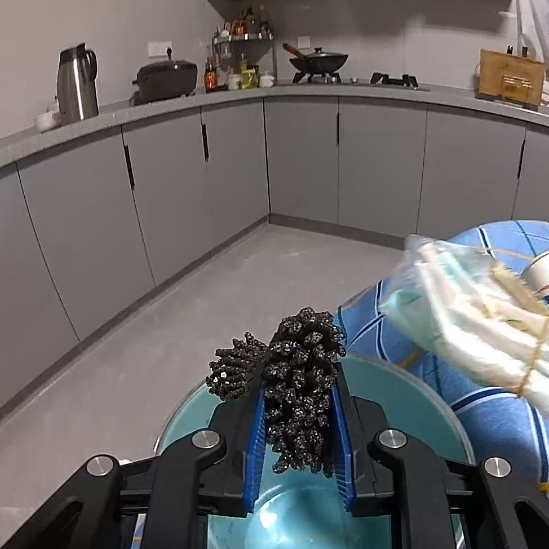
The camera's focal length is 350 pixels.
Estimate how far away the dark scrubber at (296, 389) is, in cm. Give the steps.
Physical size: about 2.1 cm
Edges: (264, 387), (330, 393)
Apparent size = sqrt((330 - 264)^2 + (393 - 387)^2) = 66 px
Distance from the camera = focal length * physical size / apparent size = 350 * 2.1 / 66 = 11.1 cm
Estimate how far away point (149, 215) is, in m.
1.21
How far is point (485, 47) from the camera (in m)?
1.35
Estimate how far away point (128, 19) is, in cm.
124.4
